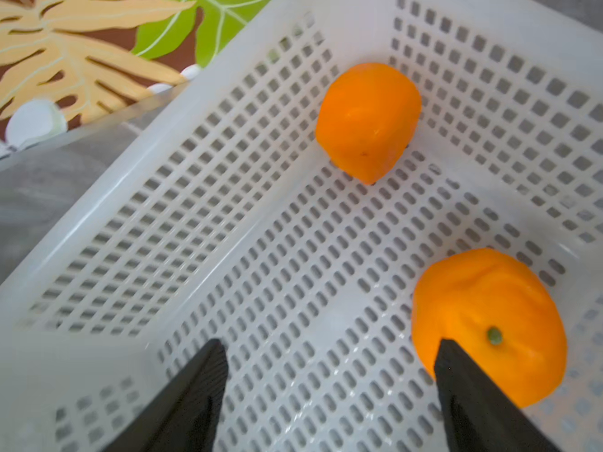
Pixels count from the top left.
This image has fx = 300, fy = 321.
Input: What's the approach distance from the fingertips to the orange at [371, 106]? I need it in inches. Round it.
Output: Something like 5 in.
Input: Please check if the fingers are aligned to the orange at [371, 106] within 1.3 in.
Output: no
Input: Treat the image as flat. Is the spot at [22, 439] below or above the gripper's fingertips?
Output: In the image, the spot at [22, 439] is below the gripper's fingertips.
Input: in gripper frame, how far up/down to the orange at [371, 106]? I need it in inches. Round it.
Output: You'd move 2 in up.
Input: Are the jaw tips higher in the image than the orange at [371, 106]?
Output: No.
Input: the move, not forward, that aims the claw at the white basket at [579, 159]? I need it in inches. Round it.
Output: Move 5 in right and 1 in up.
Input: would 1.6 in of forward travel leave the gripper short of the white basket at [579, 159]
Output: yes
